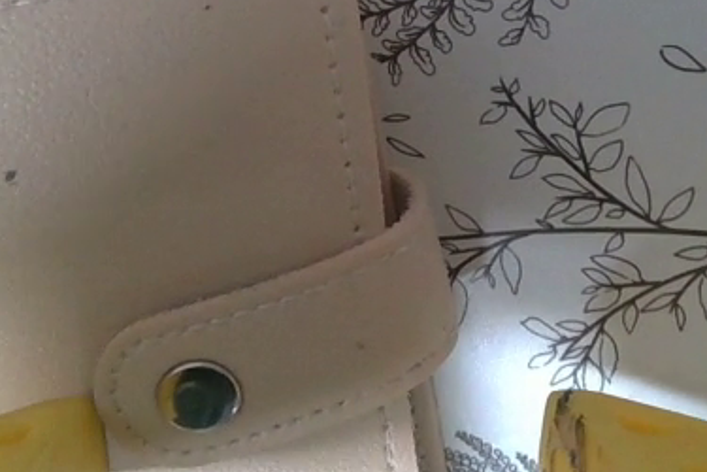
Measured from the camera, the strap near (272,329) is 87 mm away.
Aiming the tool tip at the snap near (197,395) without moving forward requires 15 mm to the left and 8 mm up.
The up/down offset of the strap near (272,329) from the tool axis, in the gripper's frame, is 16 mm up.
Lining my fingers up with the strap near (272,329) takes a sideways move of 6 mm to the left.
